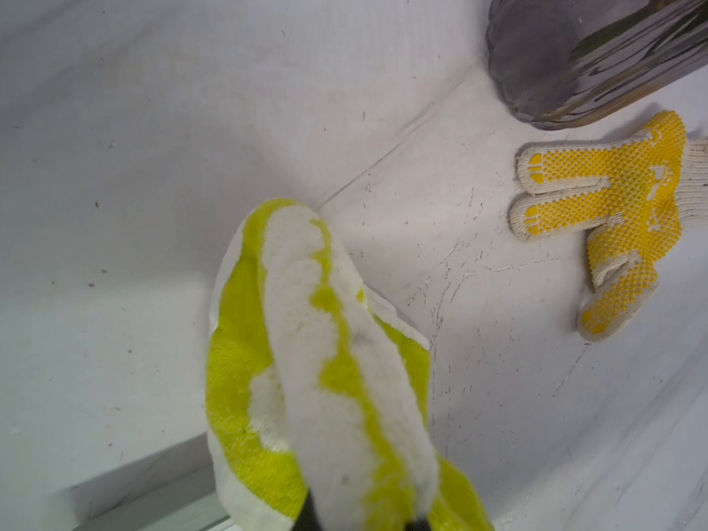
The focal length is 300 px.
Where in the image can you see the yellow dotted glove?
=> (622, 202)
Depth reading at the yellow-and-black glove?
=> I don't see the yellow-and-black glove anywhere in the frame.
